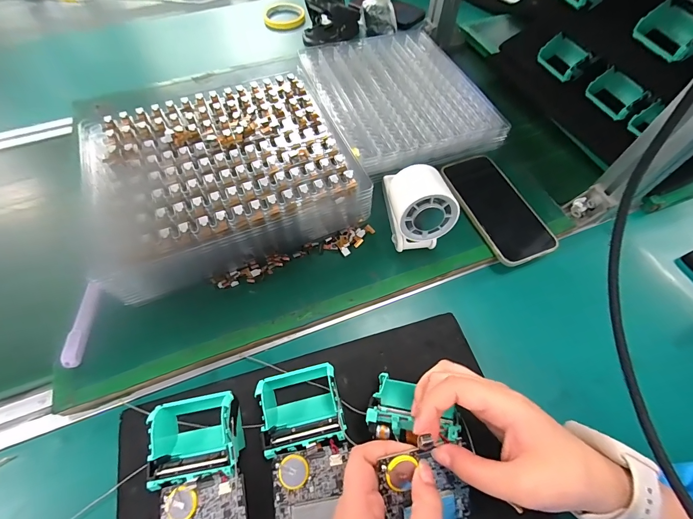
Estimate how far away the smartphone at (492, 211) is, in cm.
40.5
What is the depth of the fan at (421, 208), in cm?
35.6
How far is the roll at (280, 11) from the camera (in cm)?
68.7
